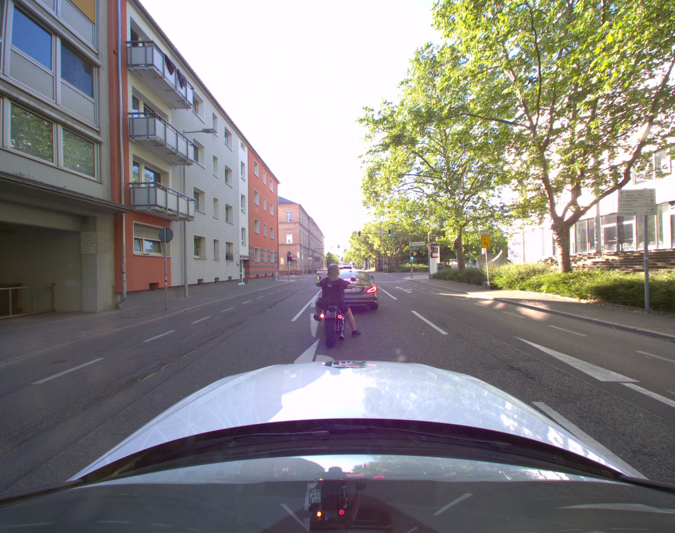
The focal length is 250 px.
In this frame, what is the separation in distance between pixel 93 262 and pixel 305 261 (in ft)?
153

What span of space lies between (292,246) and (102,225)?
3967 cm

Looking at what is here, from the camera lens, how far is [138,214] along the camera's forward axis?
34.3 ft

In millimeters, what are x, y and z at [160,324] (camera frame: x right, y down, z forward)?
(-5355, 1734, 7432)

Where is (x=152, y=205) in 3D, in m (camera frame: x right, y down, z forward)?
(-7.50, -2.31, 9.97)

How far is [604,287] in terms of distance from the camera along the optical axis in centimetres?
864

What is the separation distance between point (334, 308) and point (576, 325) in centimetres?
644

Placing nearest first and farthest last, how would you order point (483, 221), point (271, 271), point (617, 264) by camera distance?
point (617, 264), point (483, 221), point (271, 271)

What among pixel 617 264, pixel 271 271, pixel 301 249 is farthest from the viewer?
pixel 301 249

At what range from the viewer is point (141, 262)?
1056 centimetres

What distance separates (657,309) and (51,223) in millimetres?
18324

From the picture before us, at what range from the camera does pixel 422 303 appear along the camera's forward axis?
33.5ft

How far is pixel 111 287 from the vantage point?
9358 mm

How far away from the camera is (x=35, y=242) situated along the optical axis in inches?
358

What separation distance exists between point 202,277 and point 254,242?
9083 millimetres

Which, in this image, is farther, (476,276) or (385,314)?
(476,276)

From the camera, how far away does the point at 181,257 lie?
42.9ft

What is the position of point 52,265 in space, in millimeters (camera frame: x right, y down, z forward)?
(-10439, 15, 9091)

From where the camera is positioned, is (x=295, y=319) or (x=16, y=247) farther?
(x=16, y=247)

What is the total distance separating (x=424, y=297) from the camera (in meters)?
12.0

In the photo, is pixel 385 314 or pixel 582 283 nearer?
pixel 385 314

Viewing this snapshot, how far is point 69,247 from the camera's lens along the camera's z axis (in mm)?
9061

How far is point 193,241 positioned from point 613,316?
1761cm
